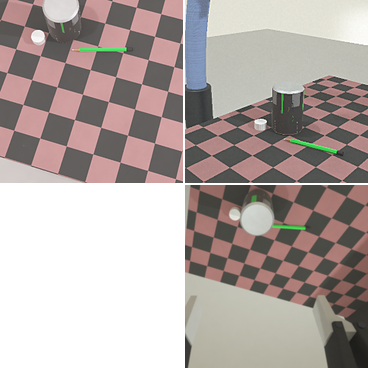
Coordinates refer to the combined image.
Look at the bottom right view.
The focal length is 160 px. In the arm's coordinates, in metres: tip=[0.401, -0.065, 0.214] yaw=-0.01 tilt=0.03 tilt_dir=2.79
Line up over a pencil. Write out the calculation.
Pencil: pixel (291, 227)
Where the gripper would land: (259, 206)
Gap right in the picture ~ 0.088 m
Gap up in the picture ~ -0.088 m
Picture right, in the arm's axes = (cos(yaw), sin(yaw)) = (cos(-0.01), sin(-0.01)) = (1.000, -0.010)
Picture up, in the arm's axes = (-sin(yaw), cos(yaw)) = (0.010, 1.000)
Move = gap right * picture right + gap up * picture up = 0.088 * (1.000, -0.010) + (-0.088) * (0.010, 1.000) = (0.087, -0.089) m
Goal = tip + move = (0.401, -0.065) + (0.087, -0.089) = (0.488, -0.154) m
Length of the move = sqrt(0.087**2 + (-0.089)**2) = 0.124 m
Already lined up (within 0.02 m)? 0.124 >= 0.02, so no
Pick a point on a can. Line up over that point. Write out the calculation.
Can: pixel (257, 213)
Where the gripper would land: (259, 206)
Gap right in the picture ~ -0.006 m
Gap up in the picture ~ -0.013 m
Picture right, in the arm's axes = (cos(yaw), sin(yaw)) = (cos(-0.01), sin(-0.01)) = (1.000, -0.010)
Picture up, in the arm's axes = (-sin(yaw), cos(yaw)) = (0.010, 1.000)
Move = gap right * picture right + gap up * picture up = -0.006 * (1.000, -0.010) + (-0.013) * (0.010, 1.000) = (-0.006, -0.013) m
Goal = tip + move = (0.401, -0.065) + (-0.006, -0.013) = (0.395, -0.078) m
Length of the move = sqrt((-0.006)**2 + (-0.013)**2) = 0.014 m
Already lined up (within 0.02 m)? 0.014 < 0.02, so yes
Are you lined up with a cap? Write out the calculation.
Cap: pixel (235, 213)
Where the gripper would land: (259, 206)
Gap right in the picture ~ -0.067 m
Gap up in the picture ~ -0.046 m
Picture right, in the arm's axes = (cos(yaw), sin(yaw)) = (cos(-0.01), sin(-0.01)) = (1.000, -0.010)
Picture up, in the arm's axes = (-sin(yaw), cos(yaw)) = (0.010, 1.000)
Move = gap right * picture right + gap up * picture up = -0.067 * (1.000, -0.010) + (-0.046) * (0.010, 1.000) = (-0.067, -0.045) m
Goal = tip + move = (0.401, -0.065) + (-0.067, -0.045) = (0.334, -0.110) m
Length of the move = sqrt((-0.067)**2 + (-0.045)**2) = 0.081 m
Lined up (within 0.02 m)? 0.081 >= 0.02, so no
